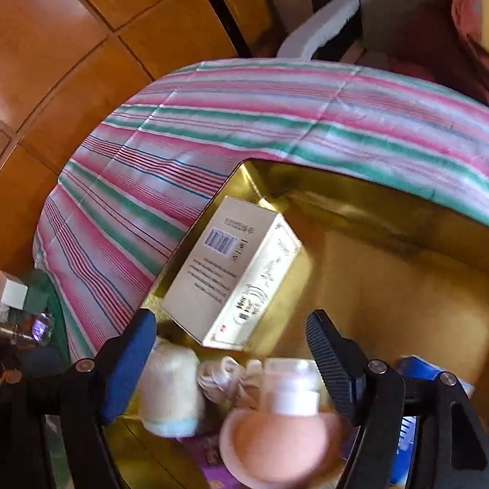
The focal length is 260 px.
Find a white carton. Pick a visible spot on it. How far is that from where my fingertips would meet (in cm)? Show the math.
Where the fingertips would meet: at (232, 314), depth ≈ 12.9 cm
White carton: at (232, 273), depth ≈ 16.5 cm
Forward = object depth - fingertip depth = 16.5 - 12.9 = 3.6 cm
Right of the fingertips ≈ 0.1 cm
Down from the fingertips ≈ -1.7 cm
Straight-line distance = sqrt(forward^2 + right^2 + down^2) = sqrt(3.6^2 + 0.1^2 + (-1.7)^2) = 4.0 cm
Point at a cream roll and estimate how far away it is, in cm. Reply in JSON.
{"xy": [170, 389], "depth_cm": 16.1}
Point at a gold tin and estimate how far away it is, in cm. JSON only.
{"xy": [426, 217], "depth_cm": 14.2}
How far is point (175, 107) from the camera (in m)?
0.425
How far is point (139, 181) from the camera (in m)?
0.362
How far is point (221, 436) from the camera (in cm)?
13.3
